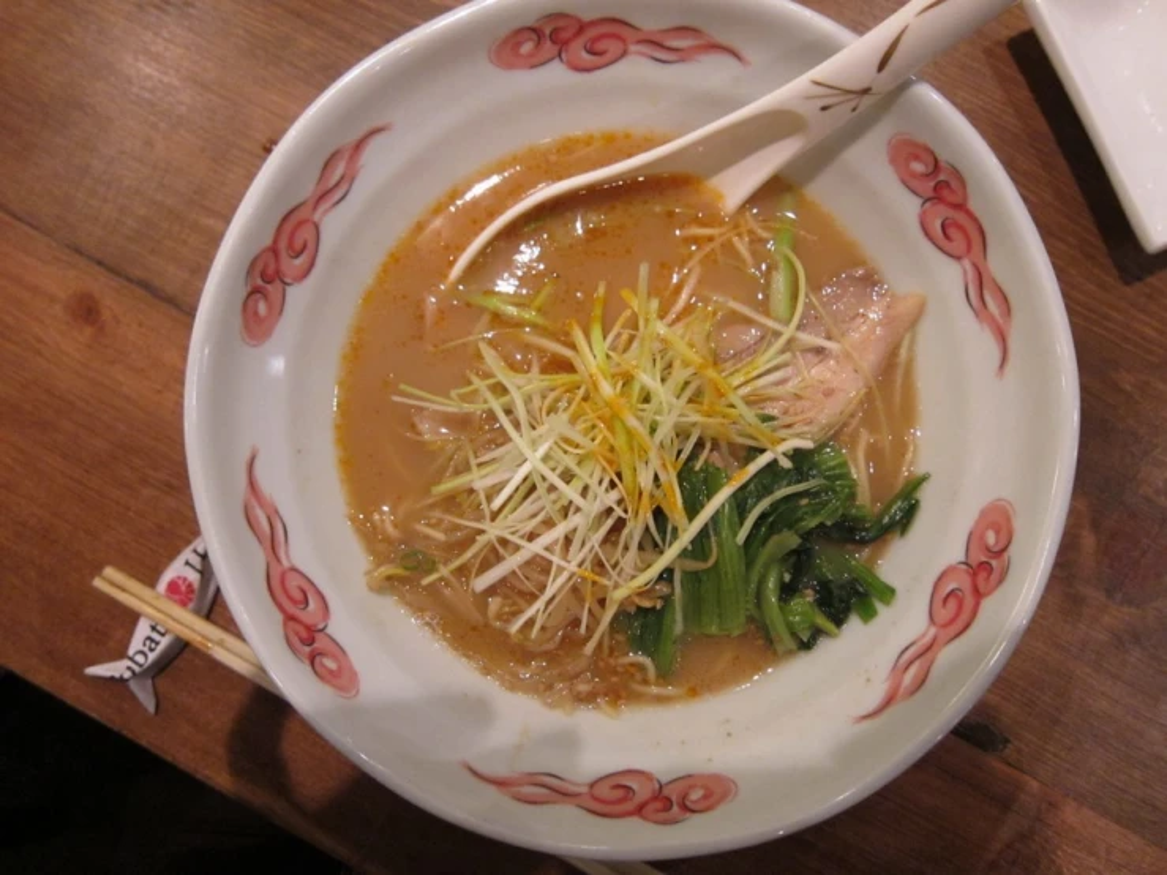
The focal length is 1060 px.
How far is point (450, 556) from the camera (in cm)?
26.4
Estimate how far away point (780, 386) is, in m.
0.261
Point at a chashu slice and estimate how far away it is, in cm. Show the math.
Pixel: (842, 365)
Edge pixels: (763, 411), (918, 294)
Apparent span = sqrt((918 - 763)^2 + (411 - 294)^2) = 194 px
Actual span ≈ 4.8 cm
Depth = focal length * actual span / apparent span = 1060 * 4.8 / 194 = 26.2 cm
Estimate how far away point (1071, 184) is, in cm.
26.7
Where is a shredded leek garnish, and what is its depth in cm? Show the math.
Pixel: (604, 449)
Edge pixels: (424, 578), (806, 291)
Apparent span = sqrt((806 - 424)^2 + (578 - 291)^2) = 478 px
Actual span ≈ 11.4 cm
Depth = focal length * actual span / apparent span = 1060 * 11.4 / 478 = 25.3 cm
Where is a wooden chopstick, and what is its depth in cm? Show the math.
Pixel: (185, 626)
Edge pixels: (100, 574), (278, 689)
Apparent span = sqrt((278 - 100)^2 + (689 - 574)^2) = 212 px
Actual span ≈ 5.1 cm
Depth = focal length * actual span / apparent span = 1060 * 5.1 / 212 = 25.5 cm
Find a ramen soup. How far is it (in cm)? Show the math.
Pixel: (630, 431)
Edge pixels: (337, 403), (910, 455)
Apparent span = sqrt((910 - 337)^2 + (455 - 403)^2) = 575 px
Actual span ≈ 14.2 cm
Depth = focal length * actual span / apparent span = 1060 * 14.2 / 575 = 26.2 cm
